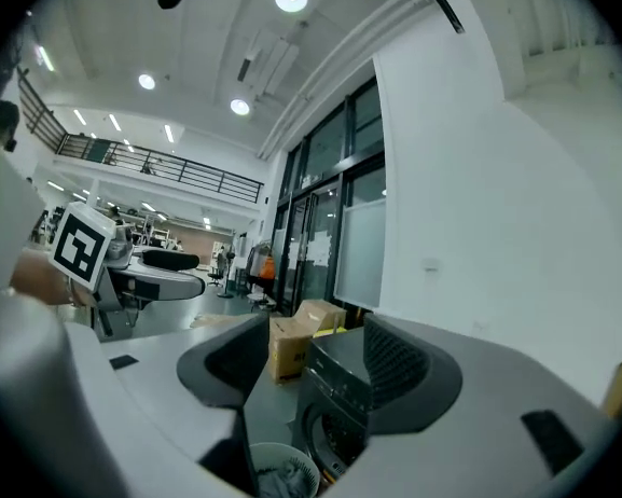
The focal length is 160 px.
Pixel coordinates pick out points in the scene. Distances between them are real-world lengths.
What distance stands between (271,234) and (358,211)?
295.3 cm

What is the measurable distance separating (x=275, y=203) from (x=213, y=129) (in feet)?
10.28

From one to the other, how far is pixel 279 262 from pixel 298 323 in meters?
2.08

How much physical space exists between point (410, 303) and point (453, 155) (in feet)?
3.63

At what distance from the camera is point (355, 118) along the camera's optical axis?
93.18 inches

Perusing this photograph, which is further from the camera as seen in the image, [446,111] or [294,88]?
[294,88]

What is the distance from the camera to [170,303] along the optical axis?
239.0 cm

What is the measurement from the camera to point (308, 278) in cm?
265.3

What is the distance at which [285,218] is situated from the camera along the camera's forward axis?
159.79 inches

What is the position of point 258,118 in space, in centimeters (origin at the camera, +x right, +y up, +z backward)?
(-157.4, 376.9, -375.6)

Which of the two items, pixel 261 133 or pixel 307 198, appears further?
pixel 261 133

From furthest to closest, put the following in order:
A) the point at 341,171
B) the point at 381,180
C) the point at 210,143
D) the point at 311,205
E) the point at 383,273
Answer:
the point at 210,143
the point at 311,205
the point at 341,171
the point at 381,180
the point at 383,273

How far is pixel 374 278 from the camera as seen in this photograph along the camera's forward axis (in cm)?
165.8

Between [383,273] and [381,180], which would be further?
[381,180]

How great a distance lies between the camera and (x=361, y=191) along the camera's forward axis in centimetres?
206.7

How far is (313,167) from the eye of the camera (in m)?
3.31

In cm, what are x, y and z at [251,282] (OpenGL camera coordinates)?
(-144.7, -84.0, -383.2)

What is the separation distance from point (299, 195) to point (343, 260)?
6.162 ft

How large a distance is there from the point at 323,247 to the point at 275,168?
340.0cm

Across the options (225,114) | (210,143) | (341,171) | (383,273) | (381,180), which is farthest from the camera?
(210,143)

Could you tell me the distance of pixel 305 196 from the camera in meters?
3.17

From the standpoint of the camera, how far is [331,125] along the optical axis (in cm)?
292.3

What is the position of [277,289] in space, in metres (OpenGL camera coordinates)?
(-0.730, -0.887, -3.481)
